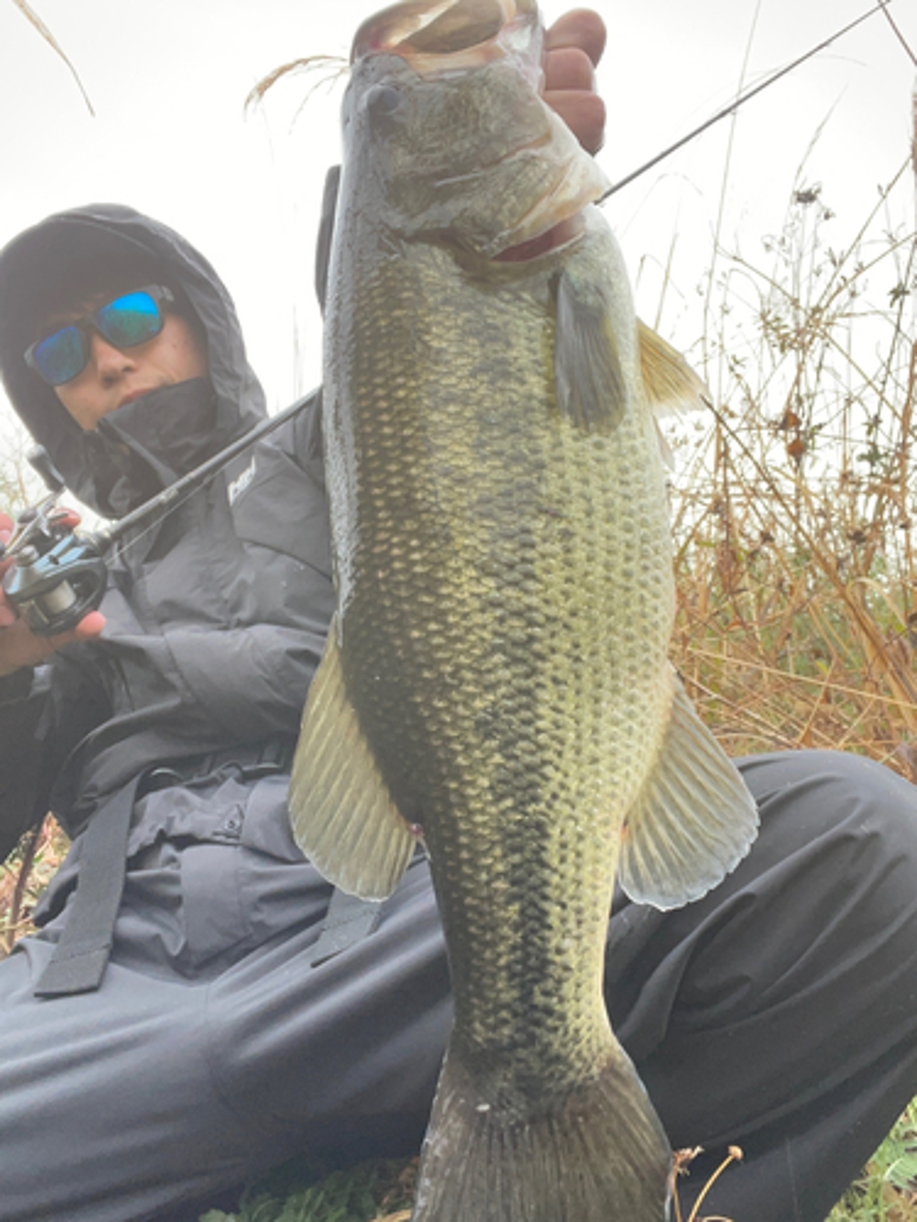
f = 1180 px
Operator: Estimate the actual length of the blue mirrored sunglasses. [millimeters]
Robot: 132 mm.
